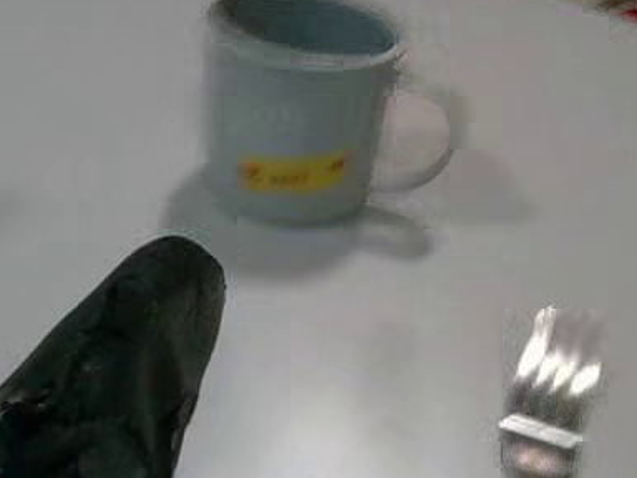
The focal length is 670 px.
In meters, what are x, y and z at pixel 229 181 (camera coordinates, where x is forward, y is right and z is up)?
(0.272, -0.035, 0.023)

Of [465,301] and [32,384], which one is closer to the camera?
[32,384]

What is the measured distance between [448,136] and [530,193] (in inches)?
2.28

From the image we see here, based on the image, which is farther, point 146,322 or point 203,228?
point 203,228

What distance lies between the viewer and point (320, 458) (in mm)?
204

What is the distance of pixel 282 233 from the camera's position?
0.282m

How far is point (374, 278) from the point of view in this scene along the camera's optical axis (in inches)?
10.57

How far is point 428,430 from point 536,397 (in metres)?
0.039

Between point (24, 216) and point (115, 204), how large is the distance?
0.033m

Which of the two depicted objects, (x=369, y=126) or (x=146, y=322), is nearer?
(x=146, y=322)

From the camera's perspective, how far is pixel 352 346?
0.240 metres

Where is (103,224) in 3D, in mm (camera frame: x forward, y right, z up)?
(275, -84, 6)

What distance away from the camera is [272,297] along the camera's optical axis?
0.254 meters

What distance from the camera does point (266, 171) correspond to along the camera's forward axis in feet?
0.865

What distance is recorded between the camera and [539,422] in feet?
0.702

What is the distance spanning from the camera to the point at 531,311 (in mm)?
261

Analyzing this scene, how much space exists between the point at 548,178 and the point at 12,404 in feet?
1.040

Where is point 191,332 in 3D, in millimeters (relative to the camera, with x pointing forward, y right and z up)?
(92, -17, -12)

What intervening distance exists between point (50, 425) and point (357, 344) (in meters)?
0.183

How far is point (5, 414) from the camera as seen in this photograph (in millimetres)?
63

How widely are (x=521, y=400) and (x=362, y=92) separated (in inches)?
4.92

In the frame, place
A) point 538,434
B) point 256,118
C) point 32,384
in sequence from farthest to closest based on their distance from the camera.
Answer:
point 256,118 → point 538,434 → point 32,384

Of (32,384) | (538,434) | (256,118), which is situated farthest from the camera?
(256,118)
